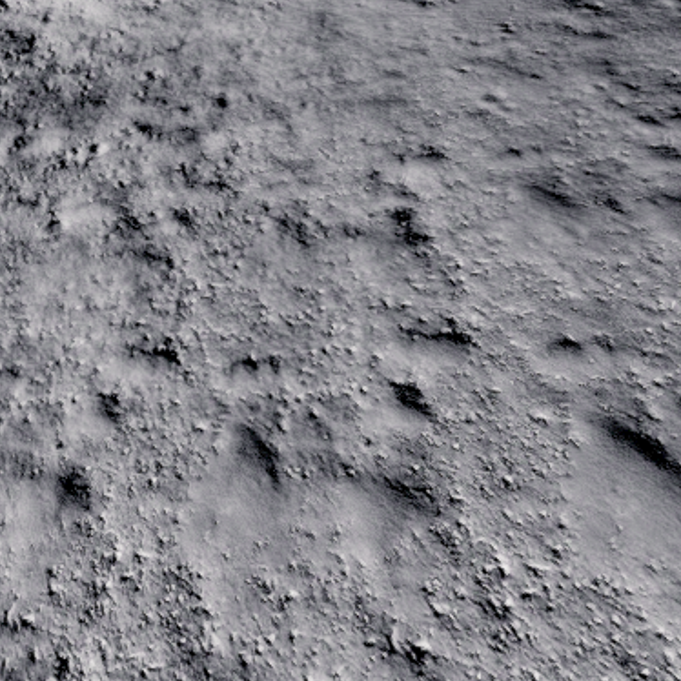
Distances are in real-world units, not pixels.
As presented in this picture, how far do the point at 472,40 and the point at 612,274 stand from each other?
24.4ft

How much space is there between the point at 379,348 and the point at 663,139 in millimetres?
5848

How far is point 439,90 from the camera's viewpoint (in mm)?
11622

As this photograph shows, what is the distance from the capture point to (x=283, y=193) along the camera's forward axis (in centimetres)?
1047

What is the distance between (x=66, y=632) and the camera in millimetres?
6356

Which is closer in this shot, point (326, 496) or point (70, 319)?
point (326, 496)

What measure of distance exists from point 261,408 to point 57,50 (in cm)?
1523

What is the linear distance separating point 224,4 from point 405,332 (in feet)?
46.1

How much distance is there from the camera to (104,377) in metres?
8.40

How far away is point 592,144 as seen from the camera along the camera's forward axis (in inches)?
380

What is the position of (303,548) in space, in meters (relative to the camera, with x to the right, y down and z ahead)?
(-0.43, 2.14, 6.54)

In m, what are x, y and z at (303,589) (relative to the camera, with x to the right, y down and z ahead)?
(-0.42, 2.44, 6.30)

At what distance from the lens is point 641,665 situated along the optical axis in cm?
552

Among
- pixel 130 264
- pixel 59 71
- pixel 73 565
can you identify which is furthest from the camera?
pixel 59 71

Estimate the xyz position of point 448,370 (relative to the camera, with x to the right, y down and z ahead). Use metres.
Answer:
(1.32, 0.32, 7.56)

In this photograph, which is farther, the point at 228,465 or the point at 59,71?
the point at 59,71

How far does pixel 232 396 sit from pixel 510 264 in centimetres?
430

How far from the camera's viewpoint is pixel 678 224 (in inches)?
326

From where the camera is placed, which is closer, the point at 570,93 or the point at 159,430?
the point at 159,430

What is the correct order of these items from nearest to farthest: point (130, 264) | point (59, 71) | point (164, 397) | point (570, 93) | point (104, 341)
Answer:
point (164, 397)
point (104, 341)
point (130, 264)
point (570, 93)
point (59, 71)

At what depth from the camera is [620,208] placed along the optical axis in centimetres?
868

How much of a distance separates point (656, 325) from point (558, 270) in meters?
1.37

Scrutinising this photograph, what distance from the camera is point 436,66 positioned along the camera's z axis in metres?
12.2
